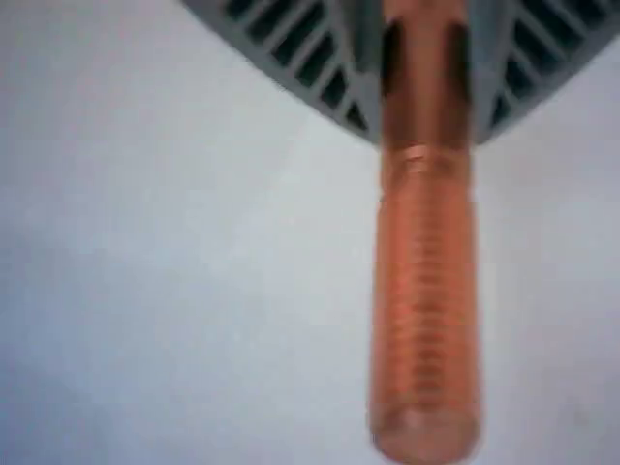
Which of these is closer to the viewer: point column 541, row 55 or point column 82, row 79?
Point column 541, row 55
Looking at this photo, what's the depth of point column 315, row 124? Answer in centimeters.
Roughly 14.8 centimetres
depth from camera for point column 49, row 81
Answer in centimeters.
Roughly 15.0 centimetres
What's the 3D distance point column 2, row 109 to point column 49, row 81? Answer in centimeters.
Roughly 2.2 centimetres
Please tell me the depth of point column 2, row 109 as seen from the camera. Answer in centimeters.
Roughly 15.4 centimetres
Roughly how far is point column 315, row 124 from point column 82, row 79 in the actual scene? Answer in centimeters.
Roughly 8.0 centimetres
